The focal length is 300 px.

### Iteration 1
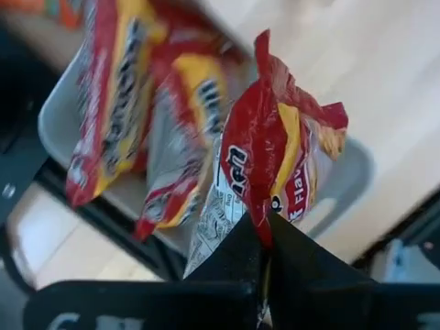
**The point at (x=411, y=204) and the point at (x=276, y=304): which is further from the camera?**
The point at (x=411, y=204)

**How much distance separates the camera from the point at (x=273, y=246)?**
Approximately 3.2 in

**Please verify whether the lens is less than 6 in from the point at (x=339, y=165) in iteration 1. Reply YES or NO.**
NO

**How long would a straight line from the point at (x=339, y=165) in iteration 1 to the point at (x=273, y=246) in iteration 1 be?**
Approximately 9.2 in


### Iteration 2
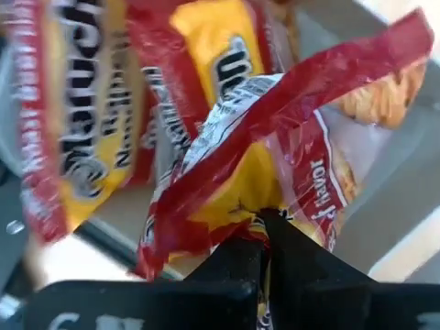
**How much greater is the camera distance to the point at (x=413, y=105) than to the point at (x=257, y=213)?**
Approximately 3.3 in

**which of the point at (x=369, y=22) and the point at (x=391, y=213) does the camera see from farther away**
The point at (x=391, y=213)

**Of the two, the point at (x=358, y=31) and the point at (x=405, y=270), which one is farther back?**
The point at (x=405, y=270)

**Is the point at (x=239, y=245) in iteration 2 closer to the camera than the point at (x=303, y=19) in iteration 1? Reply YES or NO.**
YES

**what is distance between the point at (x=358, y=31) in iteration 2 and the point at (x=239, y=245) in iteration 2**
Approximately 6.3 in

